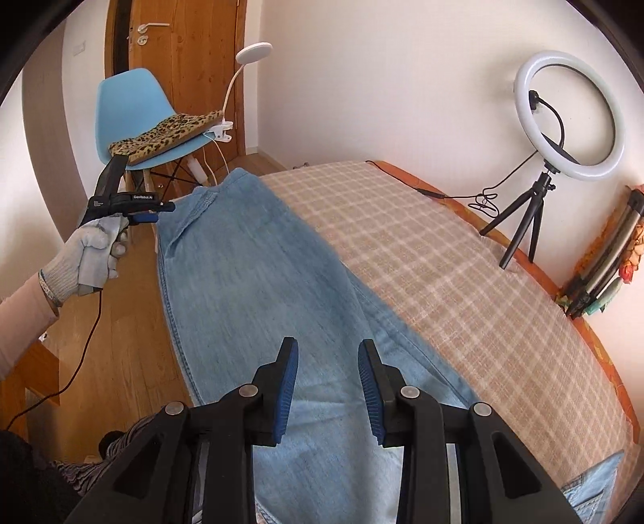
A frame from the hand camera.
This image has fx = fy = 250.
Along the camera's viewing axis, pixel column 159, row 292 is 11 inches out.
The depth of pixel column 235, row 285 is 12 inches.
The z-distance from the camera to pixel column 197, row 391 is 8 inches.
In camera coordinates, pixel column 264, row 169 has a depth of 55 inches.
Pixel column 283, row 162 is at a depth of 51 inches.
Pixel column 249, row 334 has a depth from the camera of 10 inches.
In the real scene, pixel column 283, row 162 and pixel column 197, row 391 are separated by 53 inches, point to point.
